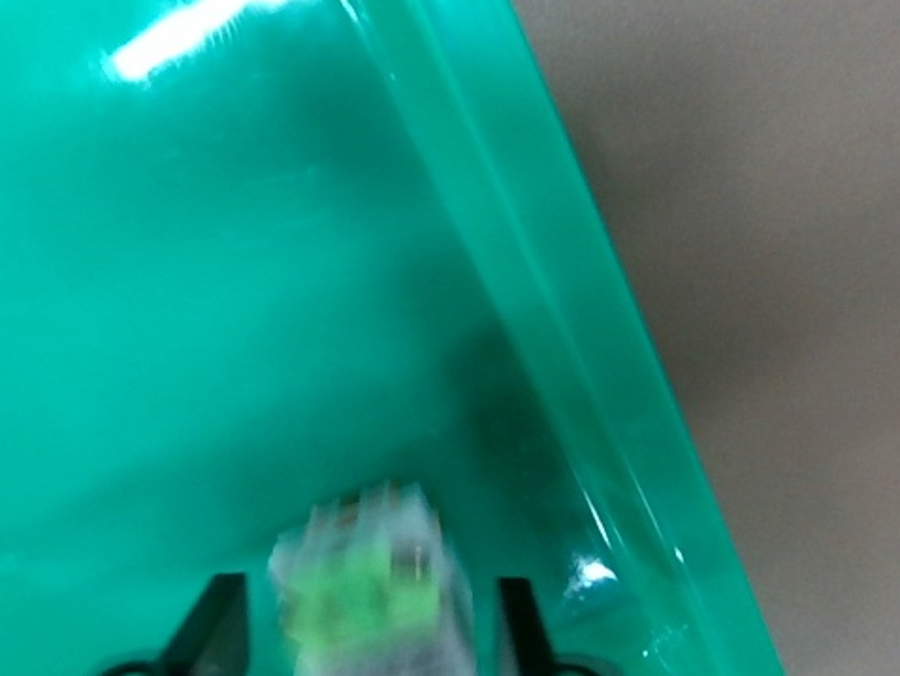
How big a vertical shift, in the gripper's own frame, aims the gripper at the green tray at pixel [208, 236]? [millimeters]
Jog 84 mm up.
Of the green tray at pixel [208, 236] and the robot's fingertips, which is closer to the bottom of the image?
The robot's fingertips are closer to the bottom edge than the green tray at pixel [208, 236].
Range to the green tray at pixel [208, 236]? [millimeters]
Roughly 158 mm.
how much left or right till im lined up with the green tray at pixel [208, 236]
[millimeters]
Close to 35 mm to the left.
